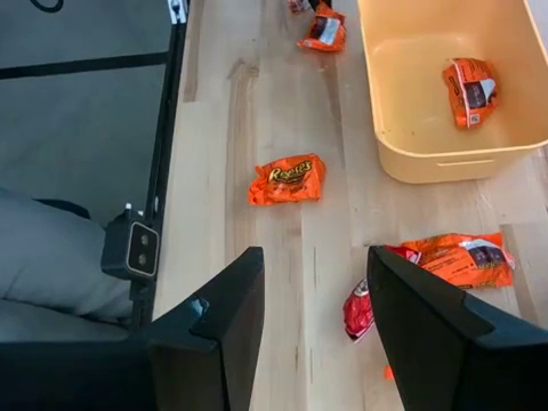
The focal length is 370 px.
**Question:** Checking: how far is pixel (236, 133) from my camera right now (cm)? Return JSON.
**Answer:** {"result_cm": 40.6}

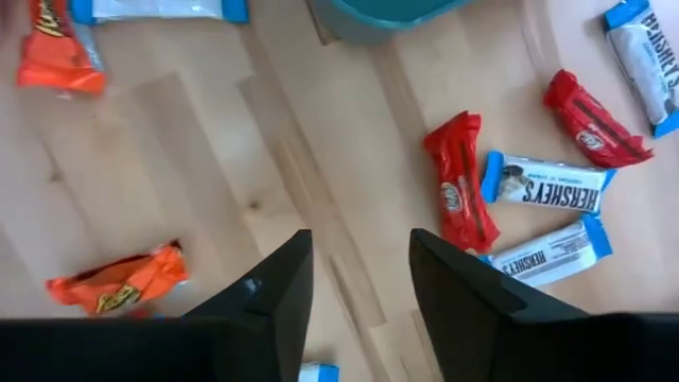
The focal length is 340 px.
**Question:** Checking: how far is pixel (593, 242) from my camera right now (cm)? Return JSON.
**Answer:** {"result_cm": 23.2}

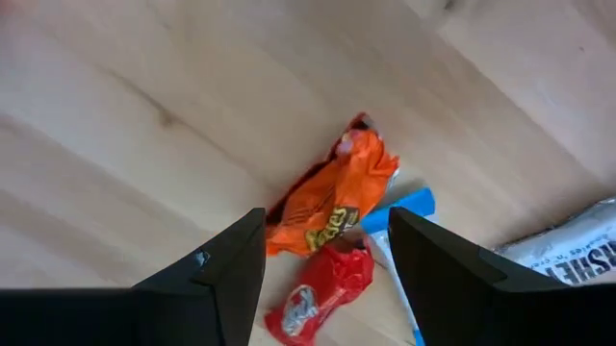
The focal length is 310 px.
**Question:** Checking: how far is pixel (244, 308) from my camera right now (cm)? Return JSON.
**Answer:** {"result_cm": 7.6}

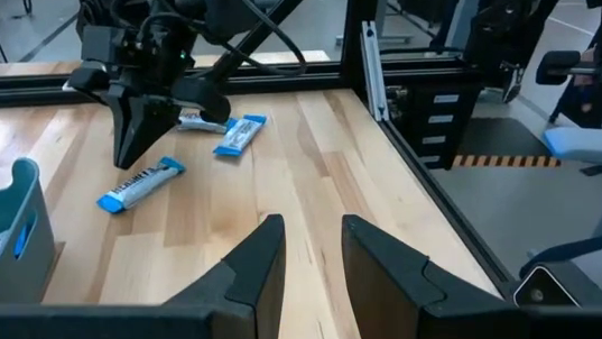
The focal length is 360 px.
**Question:** Checking: how far is pixel (428, 8) from my camera right now (cm)? Return JSON.
**Answer:** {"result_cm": 358.0}

